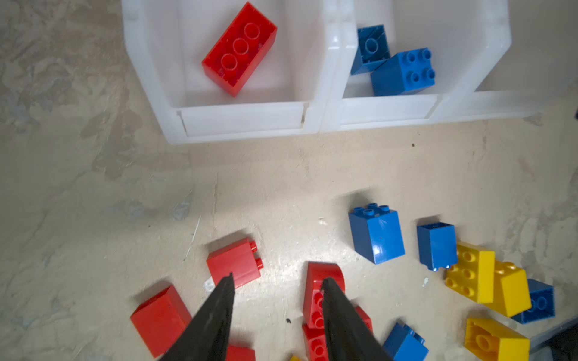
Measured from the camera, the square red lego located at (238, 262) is 17.4 centimeters away.
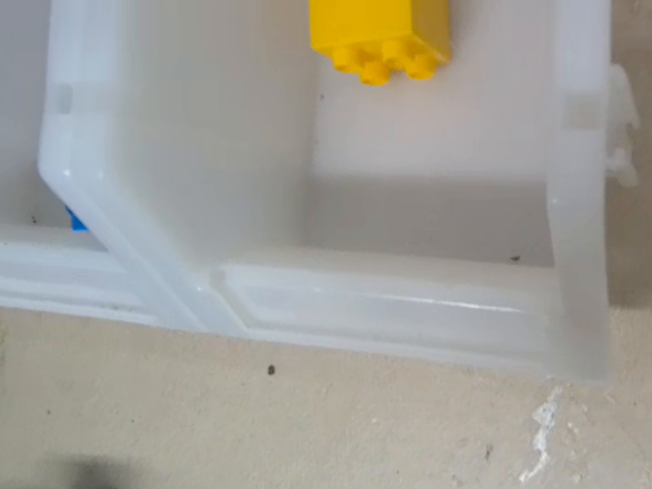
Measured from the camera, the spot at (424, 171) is 20.3 centimeters away.
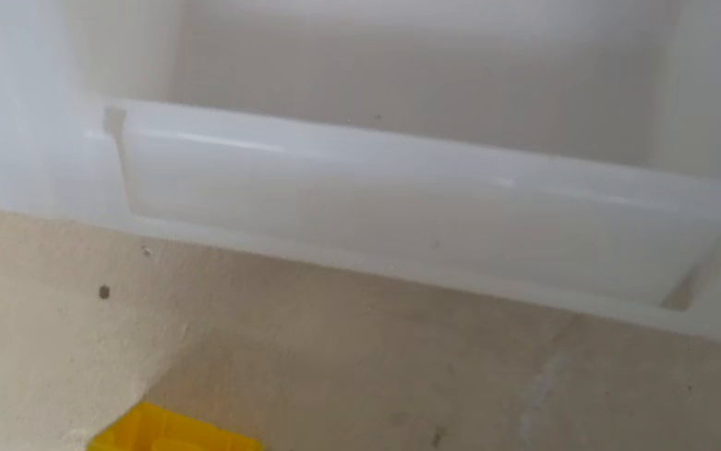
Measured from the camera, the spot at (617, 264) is 10.7 centimeters away.
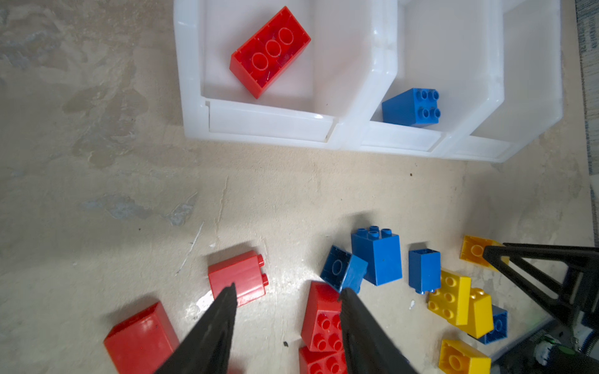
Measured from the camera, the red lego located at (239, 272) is 16.1 centimeters away.
